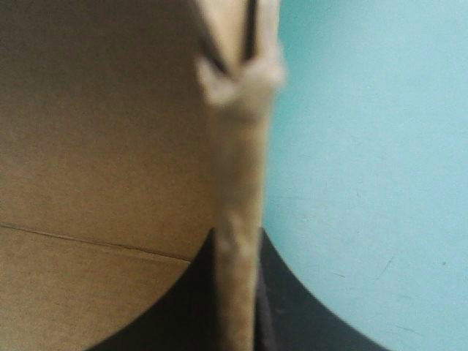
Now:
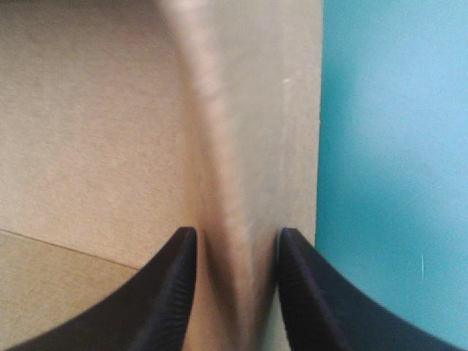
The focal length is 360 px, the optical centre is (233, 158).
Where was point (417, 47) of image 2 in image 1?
[347, 71]
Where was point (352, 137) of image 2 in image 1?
[314, 121]
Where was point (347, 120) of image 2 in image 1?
[310, 110]
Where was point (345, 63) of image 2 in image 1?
[306, 78]
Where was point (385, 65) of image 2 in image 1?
[329, 80]
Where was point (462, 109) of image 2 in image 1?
[375, 104]
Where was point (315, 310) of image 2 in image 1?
on the gripper
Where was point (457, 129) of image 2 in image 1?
[373, 115]
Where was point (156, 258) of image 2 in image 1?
on the gripper
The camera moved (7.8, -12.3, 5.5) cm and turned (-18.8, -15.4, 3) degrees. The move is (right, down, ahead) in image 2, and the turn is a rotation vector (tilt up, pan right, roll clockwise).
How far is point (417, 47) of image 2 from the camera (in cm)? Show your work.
Same point in image 1: (347, 71)
Lens distortion: small
Without the rotation = (347, 71) rotated by (18.8, 15.4, -3) degrees = (489, -109)
Parallax in y = -109 - 47 = -156 px
Pixels from centre = -109 - 158 = -267 px
Depth = (focal length * move down - pixels from centre * move ahead) / parallax = (360 * (-12.3) - (-267) * 5.5) / (-156) = (-4428 - (-1468.5)) / (-156) = -2959.5 / (-156) = 19.0 cm
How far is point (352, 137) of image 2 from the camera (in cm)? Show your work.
Same point in image 1: (314, 121)
Lens distortion: small
Without the rotation = (314, 121) rotated by (18.8, 15.4, -3) degrees = (435, -28)
Parallax in y = -28 - 137 = -165 px
Pixels from centre = -28 - 158 = -186 px
Depth = (focal length * move down - pixels from centre * move ahead) / parallax = (360 * (-12.3) - (-186) * 5.5) / (-165) = (-4428 - (-1023)) / (-165) = -3405 / (-165) = 20.6 cm
